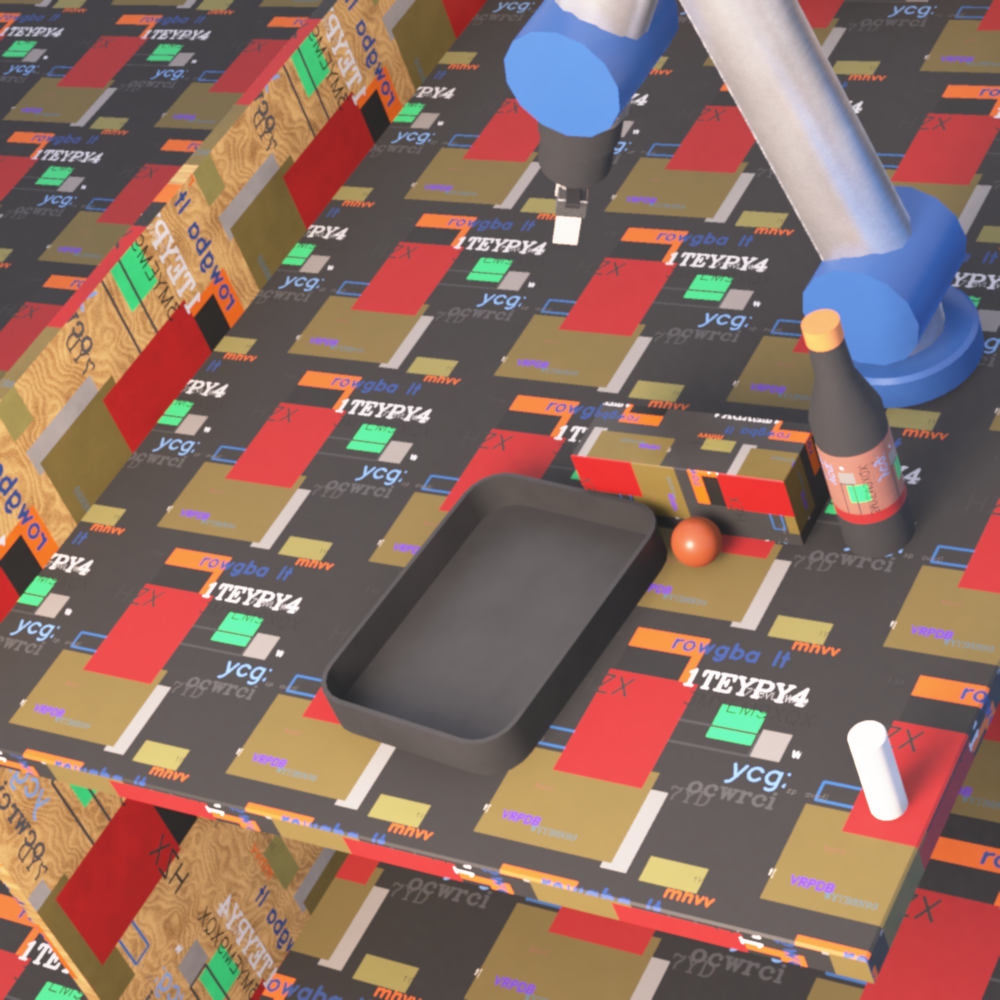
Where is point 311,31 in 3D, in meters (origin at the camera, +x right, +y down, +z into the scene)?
(-0.202, -0.502, 2.506)

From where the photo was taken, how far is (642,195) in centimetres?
239.5

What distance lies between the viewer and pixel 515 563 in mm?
2048

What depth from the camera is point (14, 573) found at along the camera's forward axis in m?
2.223

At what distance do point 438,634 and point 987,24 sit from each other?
92.3 cm

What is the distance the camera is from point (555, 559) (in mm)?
2036

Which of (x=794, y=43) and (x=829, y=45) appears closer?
(x=794, y=43)

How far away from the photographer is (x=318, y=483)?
2.219m

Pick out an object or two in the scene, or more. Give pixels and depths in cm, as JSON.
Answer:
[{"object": "cylinder", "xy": [878, 770], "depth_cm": 168.7}, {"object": "ball", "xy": [696, 541], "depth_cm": 194.9}]

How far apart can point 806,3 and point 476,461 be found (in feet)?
2.407

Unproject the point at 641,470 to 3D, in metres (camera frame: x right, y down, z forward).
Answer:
(0.120, -0.025, 1.985)

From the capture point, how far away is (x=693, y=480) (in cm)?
196.2

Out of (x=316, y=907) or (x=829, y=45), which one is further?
(x=316, y=907)

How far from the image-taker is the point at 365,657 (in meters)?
2.007

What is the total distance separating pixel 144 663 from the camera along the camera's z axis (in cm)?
210.9

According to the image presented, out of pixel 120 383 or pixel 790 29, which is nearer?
pixel 790 29

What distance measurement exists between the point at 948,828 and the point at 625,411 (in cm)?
74.4

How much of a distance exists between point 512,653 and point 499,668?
18 mm
